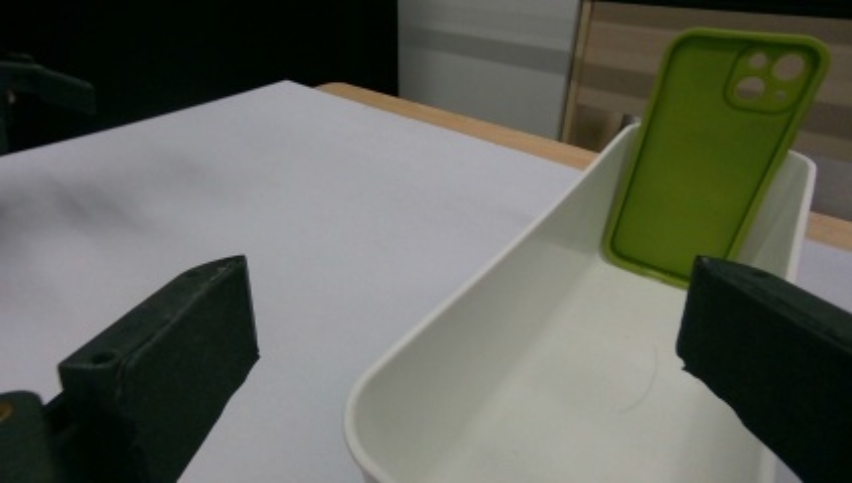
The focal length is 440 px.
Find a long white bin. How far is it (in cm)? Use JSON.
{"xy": [483, 302], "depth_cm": 17.4}
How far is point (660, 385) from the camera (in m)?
0.230
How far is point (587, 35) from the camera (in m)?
1.356
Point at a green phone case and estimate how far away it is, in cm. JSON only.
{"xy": [710, 159], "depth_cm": 26.3}
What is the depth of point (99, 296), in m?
0.296
